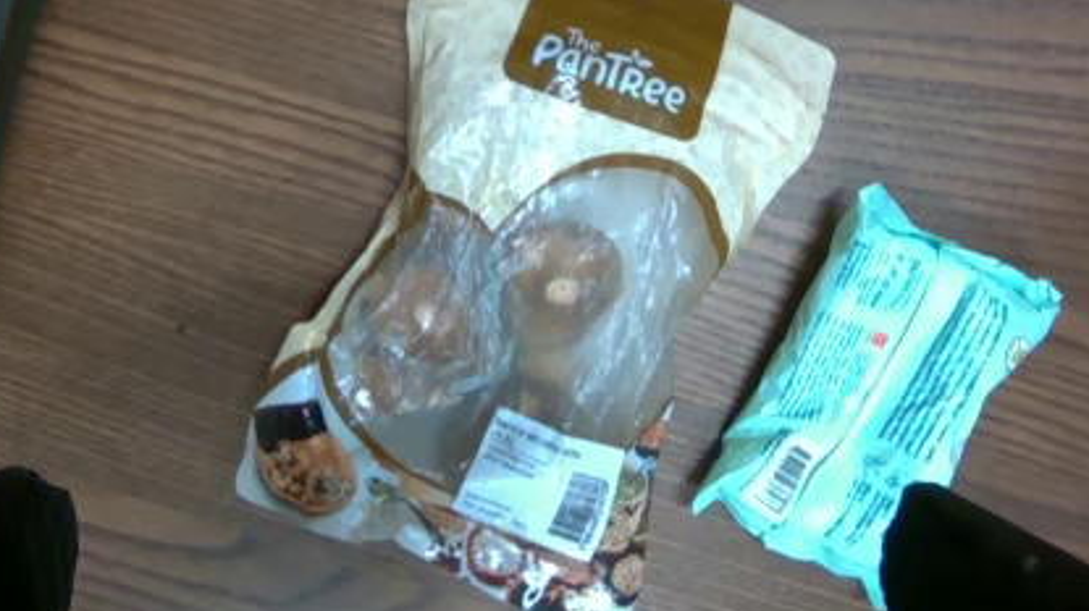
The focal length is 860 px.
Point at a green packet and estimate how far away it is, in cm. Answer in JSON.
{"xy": [924, 318], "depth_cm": 28.3}
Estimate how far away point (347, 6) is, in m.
0.32
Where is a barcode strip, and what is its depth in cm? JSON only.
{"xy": [586, 491], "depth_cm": 27.6}
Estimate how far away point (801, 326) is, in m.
0.29
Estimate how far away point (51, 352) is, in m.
0.32
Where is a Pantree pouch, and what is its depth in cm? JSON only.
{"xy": [457, 431], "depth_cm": 27.9}
